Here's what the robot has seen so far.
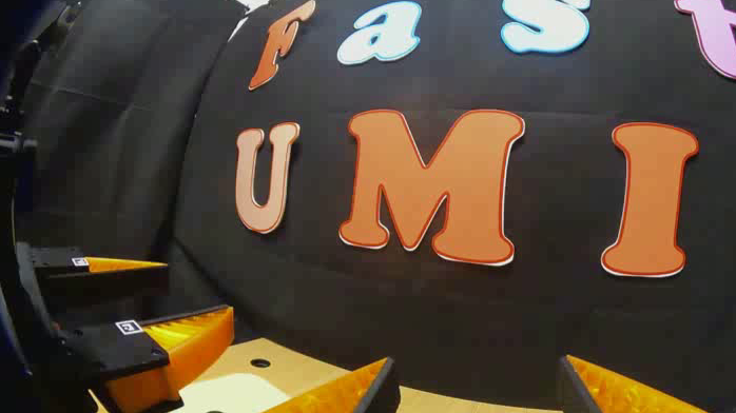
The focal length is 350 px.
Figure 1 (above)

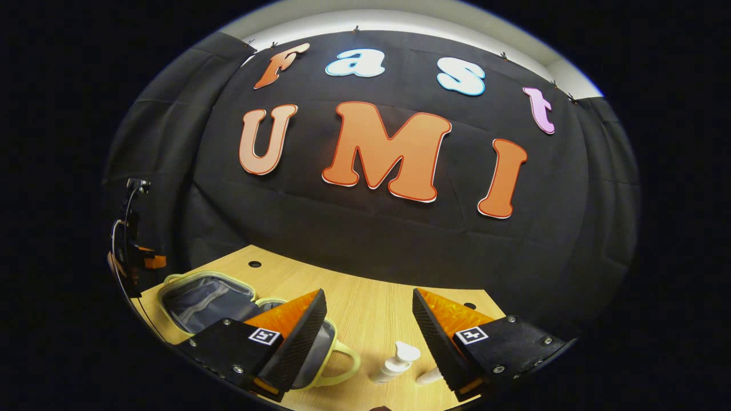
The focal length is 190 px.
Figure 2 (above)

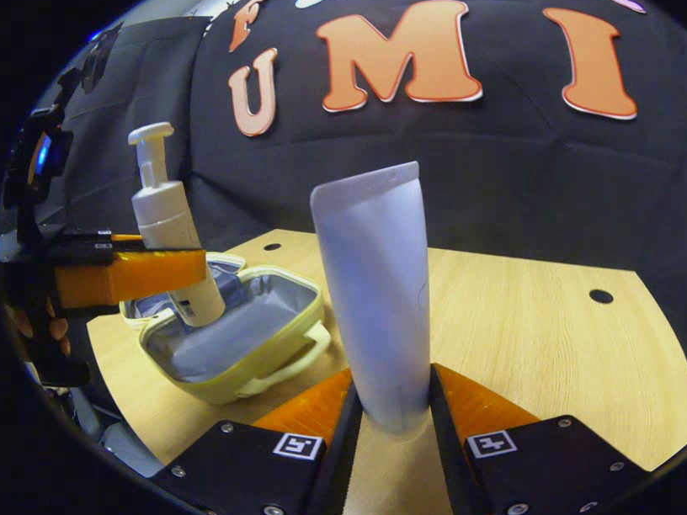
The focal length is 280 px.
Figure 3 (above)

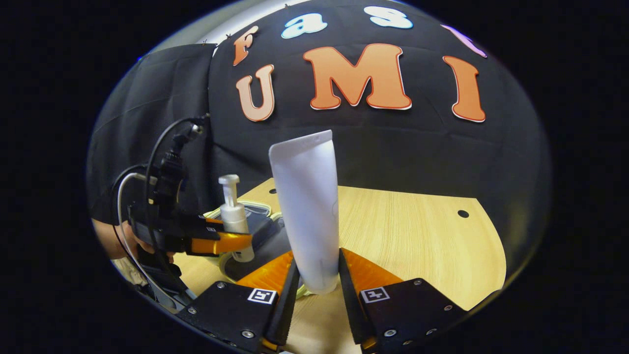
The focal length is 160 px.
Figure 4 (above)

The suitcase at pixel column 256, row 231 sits 39.6 cm from the camera.
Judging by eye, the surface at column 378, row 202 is 56.2 cm from the camera.
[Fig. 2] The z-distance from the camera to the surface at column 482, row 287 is 60.7 cm.
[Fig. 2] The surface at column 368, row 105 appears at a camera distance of 49.1 cm.
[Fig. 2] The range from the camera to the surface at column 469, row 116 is 44.8 cm.
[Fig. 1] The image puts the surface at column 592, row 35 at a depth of 45.3 cm.
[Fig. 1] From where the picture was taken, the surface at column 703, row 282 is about 34.1 cm away.
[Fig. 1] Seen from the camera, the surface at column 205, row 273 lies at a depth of 103.9 cm.
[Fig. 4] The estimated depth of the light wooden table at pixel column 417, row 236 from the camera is 37.1 cm.
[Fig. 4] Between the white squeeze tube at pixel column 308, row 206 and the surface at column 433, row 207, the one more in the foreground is the white squeeze tube at pixel column 308, row 206.
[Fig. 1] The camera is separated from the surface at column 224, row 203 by 97.5 cm.
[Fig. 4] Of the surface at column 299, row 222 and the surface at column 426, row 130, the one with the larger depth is the surface at column 426, row 130.
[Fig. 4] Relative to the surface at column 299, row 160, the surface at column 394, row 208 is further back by 44.2 cm.
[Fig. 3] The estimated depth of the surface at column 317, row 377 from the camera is 32.2 cm.
